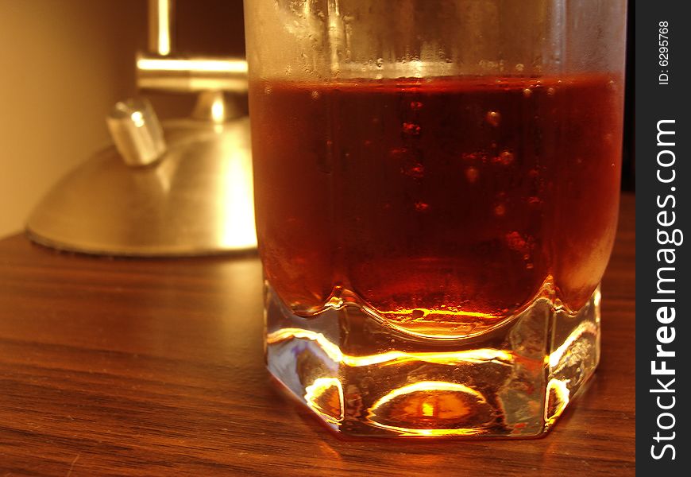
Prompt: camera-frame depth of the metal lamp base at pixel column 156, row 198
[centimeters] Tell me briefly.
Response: The depth is 45.7 cm.

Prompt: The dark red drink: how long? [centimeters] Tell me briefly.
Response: It's 7.4 cm long.

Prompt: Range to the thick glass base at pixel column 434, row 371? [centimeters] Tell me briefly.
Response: Looks like 25.7 cm.

